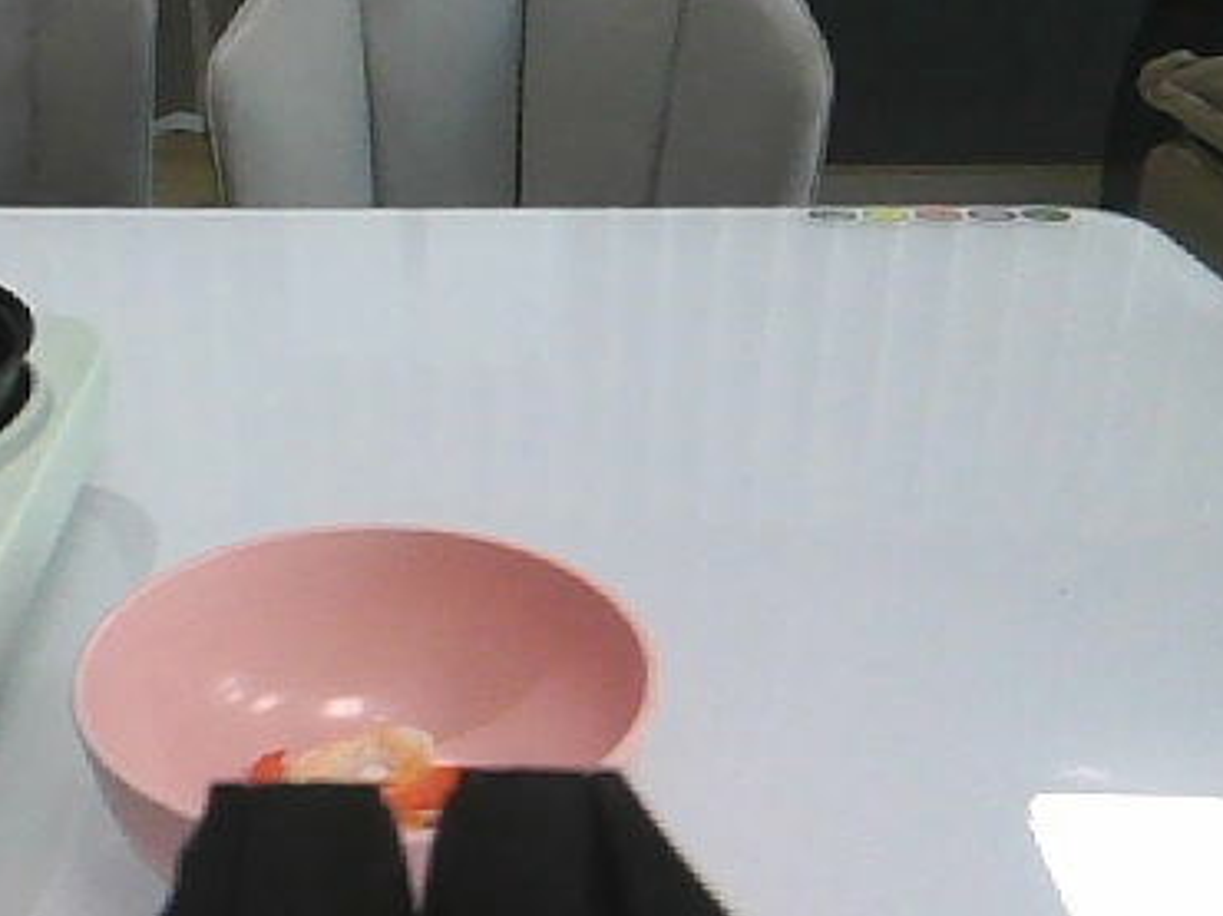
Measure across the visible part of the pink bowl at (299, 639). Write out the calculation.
Physical span: about 13.1 cm
Opposite edges: (84, 735), (624, 608)
Span in the image = sqrt((624 - 84)^2 + (735 - 608)^2) = 555 px
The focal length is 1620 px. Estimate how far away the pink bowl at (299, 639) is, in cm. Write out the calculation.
Distance = focal length * physical span / span in the image = 1620 * 13.1 / 555 = 38.2 cm
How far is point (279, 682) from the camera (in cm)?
41.5
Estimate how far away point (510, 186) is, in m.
1.361
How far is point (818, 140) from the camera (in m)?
1.202
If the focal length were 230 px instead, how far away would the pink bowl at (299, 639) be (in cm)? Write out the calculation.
Distance = focal length * physical span / span in the image = 230 * 13.1 / 555 = 5.4 cm
